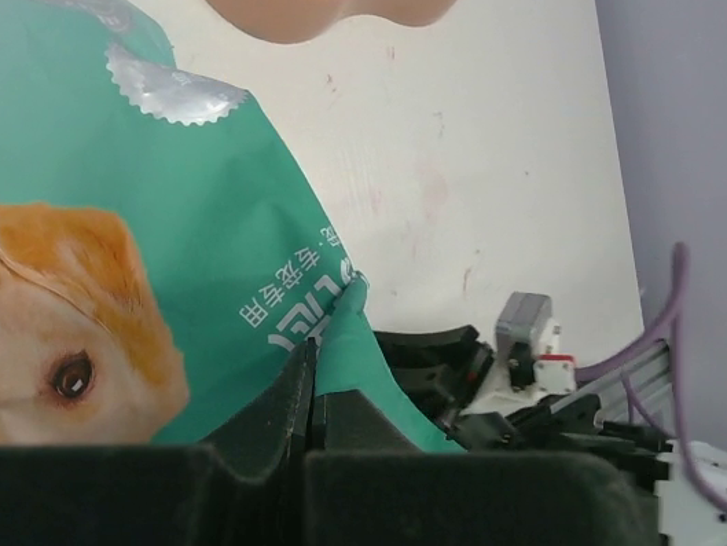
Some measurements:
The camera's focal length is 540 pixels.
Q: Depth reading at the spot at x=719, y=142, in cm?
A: 70.4
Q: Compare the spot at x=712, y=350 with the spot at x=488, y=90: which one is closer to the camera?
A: spot at x=488, y=90
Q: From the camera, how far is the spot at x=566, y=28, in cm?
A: 70.9
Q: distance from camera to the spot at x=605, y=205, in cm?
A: 73.6
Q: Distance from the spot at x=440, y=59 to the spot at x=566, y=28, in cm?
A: 25.2
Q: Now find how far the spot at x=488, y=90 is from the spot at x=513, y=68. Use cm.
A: 5.8
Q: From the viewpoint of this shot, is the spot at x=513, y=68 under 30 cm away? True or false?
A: False.
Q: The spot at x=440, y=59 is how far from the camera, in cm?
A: 56.4
